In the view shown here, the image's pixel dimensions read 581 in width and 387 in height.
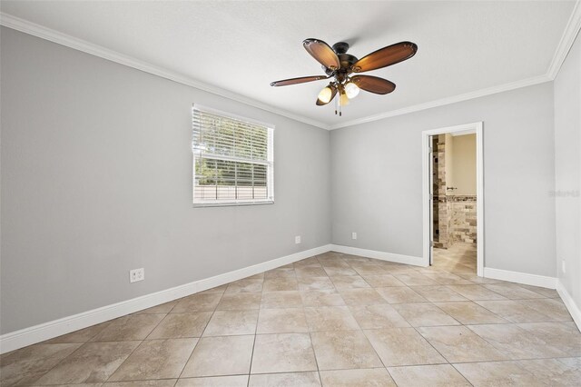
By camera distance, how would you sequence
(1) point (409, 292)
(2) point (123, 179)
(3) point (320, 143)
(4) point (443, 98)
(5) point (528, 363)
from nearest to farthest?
(5) point (528, 363) < (2) point (123, 179) < (1) point (409, 292) < (4) point (443, 98) < (3) point (320, 143)

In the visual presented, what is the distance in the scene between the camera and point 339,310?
250cm

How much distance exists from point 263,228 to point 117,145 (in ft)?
6.82

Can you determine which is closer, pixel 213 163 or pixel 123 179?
pixel 123 179

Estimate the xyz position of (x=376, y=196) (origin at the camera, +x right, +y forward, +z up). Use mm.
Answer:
(1479, 4453, -55)

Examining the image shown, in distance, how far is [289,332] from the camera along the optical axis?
6.89 ft

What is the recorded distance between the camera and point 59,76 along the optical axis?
2133 millimetres

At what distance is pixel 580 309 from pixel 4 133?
463 cm

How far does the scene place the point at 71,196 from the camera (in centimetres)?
217

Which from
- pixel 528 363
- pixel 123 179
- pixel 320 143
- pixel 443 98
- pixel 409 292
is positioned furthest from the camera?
pixel 320 143

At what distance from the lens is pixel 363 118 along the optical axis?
4539 mm

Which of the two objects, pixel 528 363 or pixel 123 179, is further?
pixel 123 179

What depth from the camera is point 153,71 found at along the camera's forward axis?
2676 millimetres

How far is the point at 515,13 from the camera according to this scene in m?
1.91

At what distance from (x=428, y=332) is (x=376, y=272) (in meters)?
1.63

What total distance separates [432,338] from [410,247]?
7.32 feet

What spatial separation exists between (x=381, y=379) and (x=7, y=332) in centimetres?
262

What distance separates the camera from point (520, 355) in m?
1.76

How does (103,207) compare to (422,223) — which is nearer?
(103,207)

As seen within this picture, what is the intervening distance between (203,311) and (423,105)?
13.1ft

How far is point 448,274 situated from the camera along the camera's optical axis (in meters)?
3.54

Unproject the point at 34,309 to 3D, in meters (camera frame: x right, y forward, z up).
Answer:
(-1.97, 1.99, -0.89)

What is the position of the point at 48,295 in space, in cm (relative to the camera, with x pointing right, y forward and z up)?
(-192, 205, -81)
